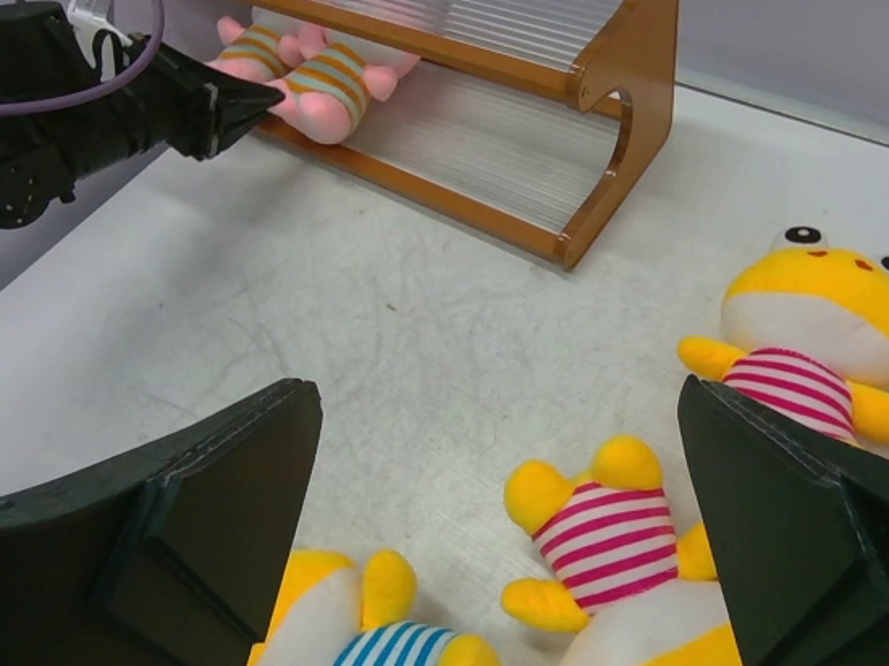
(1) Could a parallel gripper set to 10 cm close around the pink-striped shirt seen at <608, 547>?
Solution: yes
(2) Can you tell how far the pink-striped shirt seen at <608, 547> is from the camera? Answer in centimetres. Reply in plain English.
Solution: 34.8 cm.
